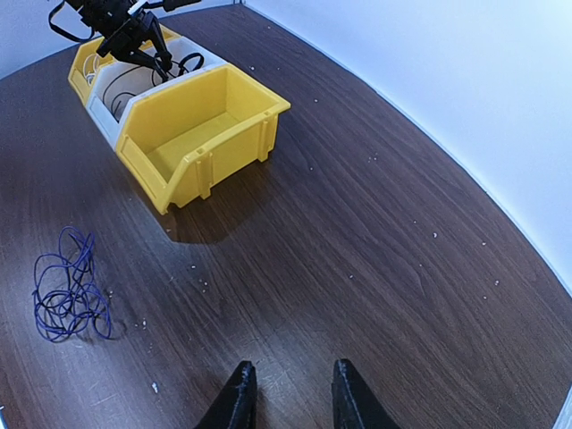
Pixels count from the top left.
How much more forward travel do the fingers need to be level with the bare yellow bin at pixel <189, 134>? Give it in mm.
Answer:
About 333 millimetres, forward only.
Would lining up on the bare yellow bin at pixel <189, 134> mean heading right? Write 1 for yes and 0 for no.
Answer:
0
